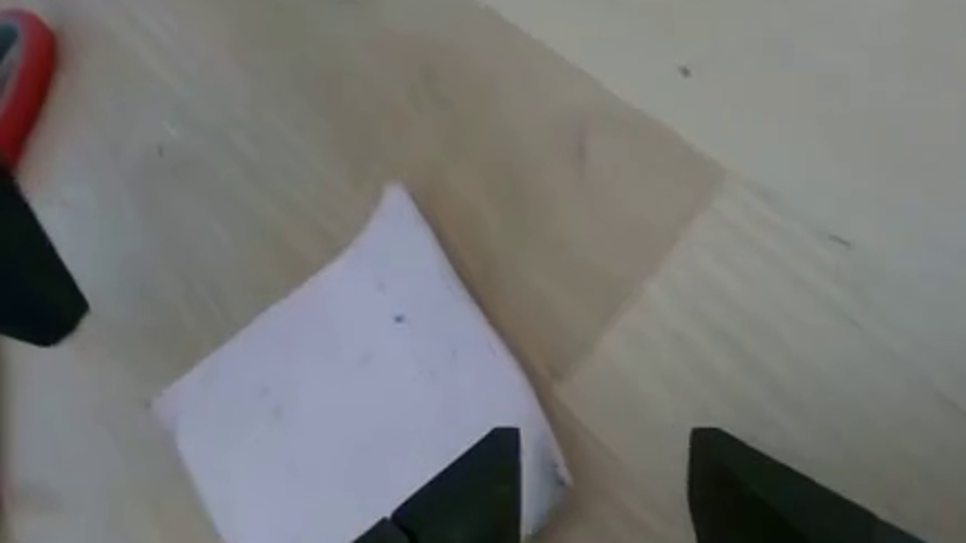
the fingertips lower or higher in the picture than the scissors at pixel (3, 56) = lower
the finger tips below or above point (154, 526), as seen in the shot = above
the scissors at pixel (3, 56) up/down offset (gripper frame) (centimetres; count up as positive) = 6
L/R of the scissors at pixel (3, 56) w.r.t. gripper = left
